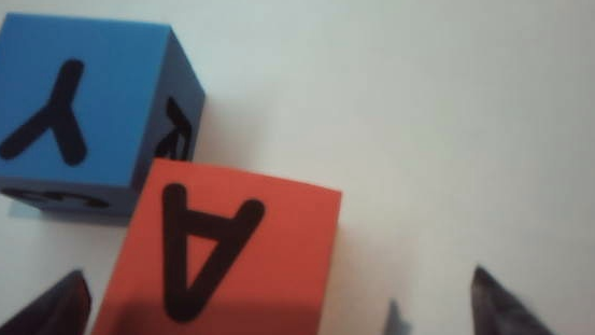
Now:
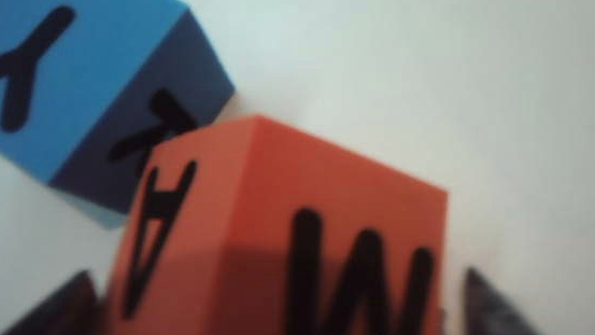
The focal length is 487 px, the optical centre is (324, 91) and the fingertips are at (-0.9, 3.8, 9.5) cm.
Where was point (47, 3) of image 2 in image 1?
[55, 62]
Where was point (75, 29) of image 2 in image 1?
[89, 74]
